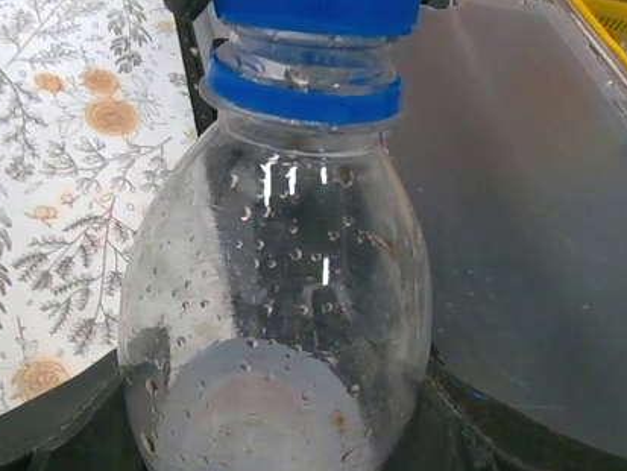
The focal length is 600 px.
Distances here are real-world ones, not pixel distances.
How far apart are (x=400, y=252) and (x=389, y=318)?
0.011m

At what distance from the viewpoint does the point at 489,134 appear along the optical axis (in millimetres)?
613

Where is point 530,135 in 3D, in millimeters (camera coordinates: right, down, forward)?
(225, -102, 637)

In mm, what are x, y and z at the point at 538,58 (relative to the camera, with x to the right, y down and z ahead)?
(274, -215, 754)

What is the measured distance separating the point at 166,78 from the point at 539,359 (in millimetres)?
371

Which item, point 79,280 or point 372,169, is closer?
point 372,169

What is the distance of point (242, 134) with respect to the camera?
91 mm

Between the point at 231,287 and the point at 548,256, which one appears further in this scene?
the point at 548,256

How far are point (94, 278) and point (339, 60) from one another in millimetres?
314

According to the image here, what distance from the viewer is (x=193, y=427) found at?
9.6 cm

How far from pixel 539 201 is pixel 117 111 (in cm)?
38.5

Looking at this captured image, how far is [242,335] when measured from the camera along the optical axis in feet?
0.302

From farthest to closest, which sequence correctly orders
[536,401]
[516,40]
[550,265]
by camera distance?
[516,40] → [550,265] → [536,401]

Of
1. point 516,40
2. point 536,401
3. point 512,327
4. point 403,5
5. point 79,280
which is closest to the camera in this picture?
point 403,5

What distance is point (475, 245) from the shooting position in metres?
0.501

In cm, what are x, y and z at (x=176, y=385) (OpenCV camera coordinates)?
(-2.3, 2.5, 9.6)

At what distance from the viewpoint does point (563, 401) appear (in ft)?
1.405

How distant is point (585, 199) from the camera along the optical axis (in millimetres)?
599

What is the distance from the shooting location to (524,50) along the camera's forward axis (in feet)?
2.477

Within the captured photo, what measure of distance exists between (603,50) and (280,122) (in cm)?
86.7

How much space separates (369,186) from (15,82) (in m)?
0.428

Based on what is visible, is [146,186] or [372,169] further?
[146,186]

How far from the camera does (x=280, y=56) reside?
0.271ft
